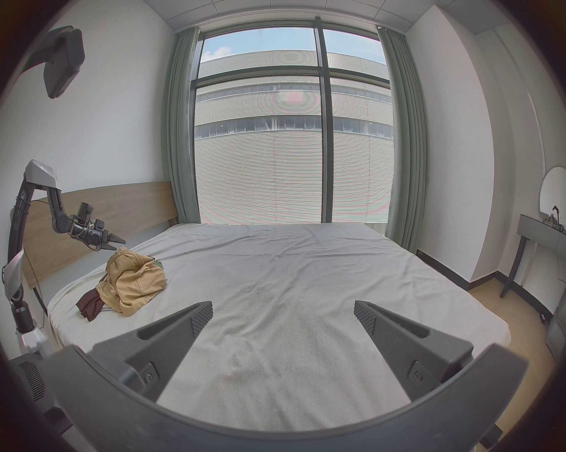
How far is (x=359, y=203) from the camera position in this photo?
4.801 feet

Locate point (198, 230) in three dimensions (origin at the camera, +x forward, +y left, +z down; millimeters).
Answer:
(1261, 753, 39)

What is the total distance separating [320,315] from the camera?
1.352 feet

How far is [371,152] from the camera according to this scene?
1.327m

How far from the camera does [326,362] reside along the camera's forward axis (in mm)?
268

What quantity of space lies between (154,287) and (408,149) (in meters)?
2.161

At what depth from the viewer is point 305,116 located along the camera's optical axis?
1.356 m

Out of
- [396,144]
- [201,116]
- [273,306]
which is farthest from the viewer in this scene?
[201,116]

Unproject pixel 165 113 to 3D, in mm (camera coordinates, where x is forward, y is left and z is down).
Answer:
(1128, 1252, -1198)

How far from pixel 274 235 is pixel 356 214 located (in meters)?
0.930

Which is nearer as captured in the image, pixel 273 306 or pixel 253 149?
pixel 273 306

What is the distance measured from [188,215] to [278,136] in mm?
1245

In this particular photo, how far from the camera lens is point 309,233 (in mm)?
1169

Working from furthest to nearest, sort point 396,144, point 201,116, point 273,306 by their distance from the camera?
point 201,116, point 396,144, point 273,306

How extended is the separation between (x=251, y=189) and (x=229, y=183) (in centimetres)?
24.7

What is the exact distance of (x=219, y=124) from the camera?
1.368m

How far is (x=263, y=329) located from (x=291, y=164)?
143.9 cm

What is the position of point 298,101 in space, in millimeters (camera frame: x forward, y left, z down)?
(1314, -160, -1296)

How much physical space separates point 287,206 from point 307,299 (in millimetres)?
1184

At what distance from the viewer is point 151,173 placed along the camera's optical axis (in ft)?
3.838

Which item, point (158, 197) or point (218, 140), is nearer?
point (158, 197)

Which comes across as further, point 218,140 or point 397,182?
point 218,140

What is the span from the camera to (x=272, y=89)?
4.182ft
